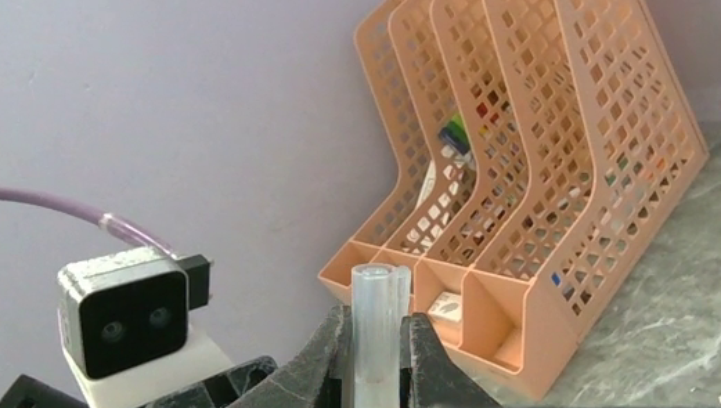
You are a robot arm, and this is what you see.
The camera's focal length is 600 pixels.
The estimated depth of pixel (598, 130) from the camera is 51.8 cm.
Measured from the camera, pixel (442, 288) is 63.5 cm away.
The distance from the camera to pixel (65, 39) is 66.6 cm.
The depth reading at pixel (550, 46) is 59.3 cm.
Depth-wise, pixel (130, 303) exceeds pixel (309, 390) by 13.9 cm.
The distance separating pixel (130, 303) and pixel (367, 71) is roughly 57.1 cm.
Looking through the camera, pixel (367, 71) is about 75.8 cm away.
